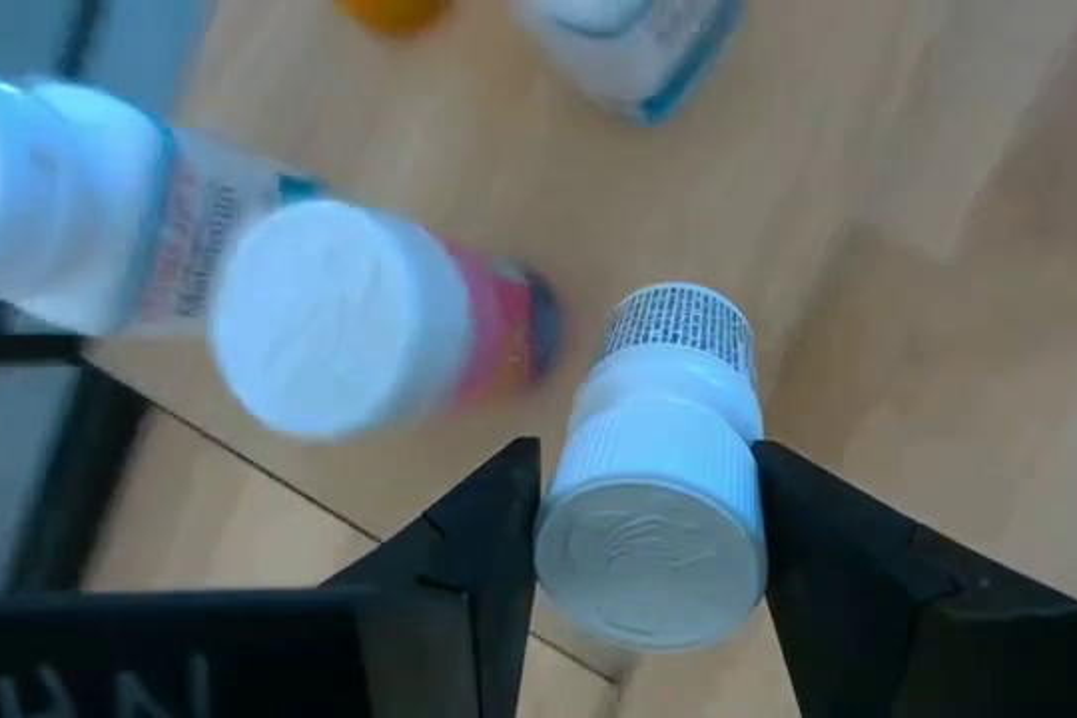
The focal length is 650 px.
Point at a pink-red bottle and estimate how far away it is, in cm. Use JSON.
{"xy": [359, 318], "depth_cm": 9.6}
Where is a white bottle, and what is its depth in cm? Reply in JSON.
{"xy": [70, 210], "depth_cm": 12.4}
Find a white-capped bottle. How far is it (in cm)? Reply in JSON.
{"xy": [653, 529], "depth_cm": 8.8}
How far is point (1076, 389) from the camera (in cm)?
18.3
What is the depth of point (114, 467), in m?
0.26
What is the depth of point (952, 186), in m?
0.19
